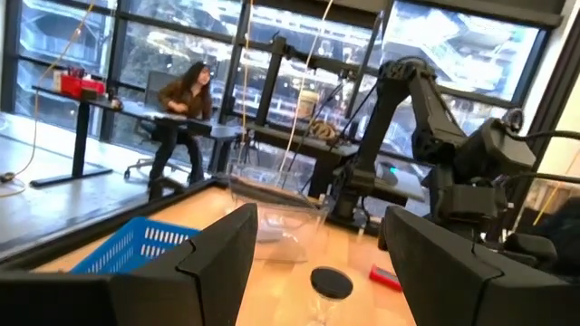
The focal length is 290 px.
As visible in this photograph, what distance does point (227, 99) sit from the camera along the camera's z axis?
3635mm

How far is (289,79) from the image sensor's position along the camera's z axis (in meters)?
3.50

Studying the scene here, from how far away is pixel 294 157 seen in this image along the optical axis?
4.042ft

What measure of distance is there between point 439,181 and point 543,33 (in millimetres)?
3467

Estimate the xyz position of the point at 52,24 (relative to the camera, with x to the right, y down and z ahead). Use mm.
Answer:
(-3022, -1777, 3653)

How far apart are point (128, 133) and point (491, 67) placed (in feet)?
13.72

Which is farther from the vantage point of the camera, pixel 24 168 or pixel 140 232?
pixel 24 168

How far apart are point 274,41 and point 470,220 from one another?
1.13 m

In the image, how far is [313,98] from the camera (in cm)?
144.3

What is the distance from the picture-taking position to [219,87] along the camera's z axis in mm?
3636

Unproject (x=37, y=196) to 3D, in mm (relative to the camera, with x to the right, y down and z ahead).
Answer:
(-1928, 226, 2195)

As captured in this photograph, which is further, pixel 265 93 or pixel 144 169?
pixel 144 169

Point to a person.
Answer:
[186, 100]

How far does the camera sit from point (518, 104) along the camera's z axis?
289.7 centimetres

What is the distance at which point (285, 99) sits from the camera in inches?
139.49

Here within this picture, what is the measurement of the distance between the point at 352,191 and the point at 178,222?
427 millimetres

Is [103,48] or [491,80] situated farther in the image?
[103,48]

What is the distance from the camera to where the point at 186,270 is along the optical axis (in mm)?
60
